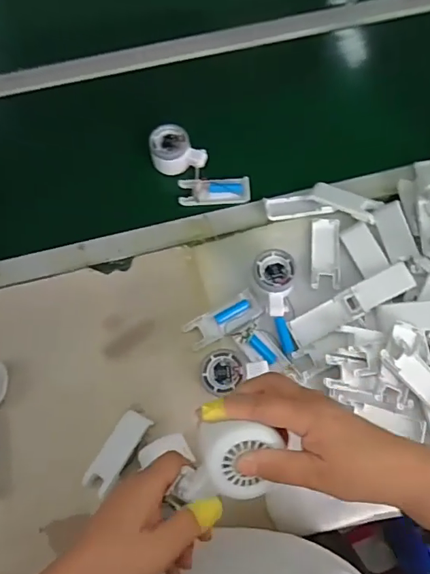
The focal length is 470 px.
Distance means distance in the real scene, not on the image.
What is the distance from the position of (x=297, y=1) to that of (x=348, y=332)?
0.800m

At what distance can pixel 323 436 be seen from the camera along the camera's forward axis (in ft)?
1.011

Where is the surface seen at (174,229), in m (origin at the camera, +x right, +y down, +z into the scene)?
(-0.058, -0.083, 0.674)

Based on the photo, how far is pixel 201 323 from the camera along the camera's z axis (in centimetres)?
62.5

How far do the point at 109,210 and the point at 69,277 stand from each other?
82.7 cm

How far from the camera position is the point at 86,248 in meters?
0.670

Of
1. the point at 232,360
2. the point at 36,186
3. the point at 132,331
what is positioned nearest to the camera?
the point at 232,360

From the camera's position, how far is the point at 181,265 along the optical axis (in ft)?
2.151

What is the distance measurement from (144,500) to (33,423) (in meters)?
0.335

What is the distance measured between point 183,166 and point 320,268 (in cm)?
24.9

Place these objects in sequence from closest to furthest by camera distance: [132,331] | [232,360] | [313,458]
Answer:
[313,458] < [232,360] < [132,331]

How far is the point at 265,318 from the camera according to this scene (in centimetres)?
61.9

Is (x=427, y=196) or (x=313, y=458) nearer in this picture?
(x=313, y=458)

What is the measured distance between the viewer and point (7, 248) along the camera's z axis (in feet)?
4.186

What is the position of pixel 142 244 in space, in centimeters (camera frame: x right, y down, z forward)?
(-10.4, -6.1, 67.1)

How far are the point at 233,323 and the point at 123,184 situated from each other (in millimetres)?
869

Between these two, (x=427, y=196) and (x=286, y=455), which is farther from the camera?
(x=427, y=196)

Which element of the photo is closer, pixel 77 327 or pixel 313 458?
pixel 313 458

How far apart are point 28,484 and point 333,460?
42.3cm

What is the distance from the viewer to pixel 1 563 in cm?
54.3

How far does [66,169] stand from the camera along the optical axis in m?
1.329

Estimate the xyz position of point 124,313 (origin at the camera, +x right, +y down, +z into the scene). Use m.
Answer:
(-0.125, 0.036, 0.644)

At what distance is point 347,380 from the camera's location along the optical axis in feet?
1.876
